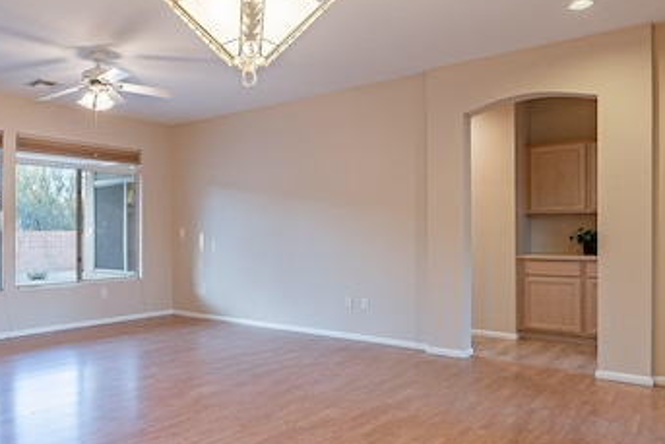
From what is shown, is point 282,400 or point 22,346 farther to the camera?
point 22,346

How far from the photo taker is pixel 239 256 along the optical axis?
7.41 meters

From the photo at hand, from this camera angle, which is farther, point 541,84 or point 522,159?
point 522,159

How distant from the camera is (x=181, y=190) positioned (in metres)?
8.01

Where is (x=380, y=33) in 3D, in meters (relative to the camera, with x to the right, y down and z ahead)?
(0.35, -1.50, 4.72)

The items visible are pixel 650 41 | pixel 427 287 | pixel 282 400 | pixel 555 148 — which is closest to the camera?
pixel 282 400

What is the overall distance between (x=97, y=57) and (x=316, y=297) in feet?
11.9

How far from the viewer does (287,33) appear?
207 cm

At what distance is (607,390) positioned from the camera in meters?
4.77

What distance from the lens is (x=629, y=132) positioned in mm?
4996

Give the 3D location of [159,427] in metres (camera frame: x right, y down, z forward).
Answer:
(-1.09, 1.30, 3.39)

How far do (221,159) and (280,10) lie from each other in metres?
5.77

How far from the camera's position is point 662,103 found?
16.3 feet

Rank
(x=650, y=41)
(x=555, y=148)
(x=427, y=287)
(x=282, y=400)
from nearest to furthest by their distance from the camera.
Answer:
(x=282, y=400) → (x=650, y=41) → (x=427, y=287) → (x=555, y=148)

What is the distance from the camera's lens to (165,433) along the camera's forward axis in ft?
10.8

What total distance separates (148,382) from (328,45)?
3.20 metres

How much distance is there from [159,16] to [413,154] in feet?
10.0

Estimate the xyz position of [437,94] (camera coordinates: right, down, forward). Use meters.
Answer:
(0.96, -1.24, 5.85)

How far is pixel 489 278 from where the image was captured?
699 cm

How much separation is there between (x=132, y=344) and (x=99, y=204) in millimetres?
2383

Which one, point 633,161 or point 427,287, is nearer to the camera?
point 633,161

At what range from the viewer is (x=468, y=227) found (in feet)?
19.0

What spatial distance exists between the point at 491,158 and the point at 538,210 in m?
0.89
